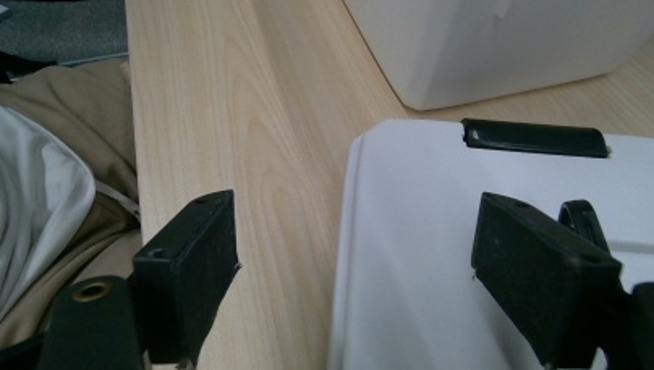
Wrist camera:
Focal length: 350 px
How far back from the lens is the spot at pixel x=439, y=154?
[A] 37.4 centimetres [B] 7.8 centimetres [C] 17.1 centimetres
C
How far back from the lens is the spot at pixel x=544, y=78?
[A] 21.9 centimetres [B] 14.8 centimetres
A
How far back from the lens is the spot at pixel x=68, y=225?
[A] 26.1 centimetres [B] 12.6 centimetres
A
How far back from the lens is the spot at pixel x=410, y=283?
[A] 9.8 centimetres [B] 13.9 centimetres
B
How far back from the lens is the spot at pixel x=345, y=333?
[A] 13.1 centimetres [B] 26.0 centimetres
A
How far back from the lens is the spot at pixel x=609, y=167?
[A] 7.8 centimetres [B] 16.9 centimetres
B
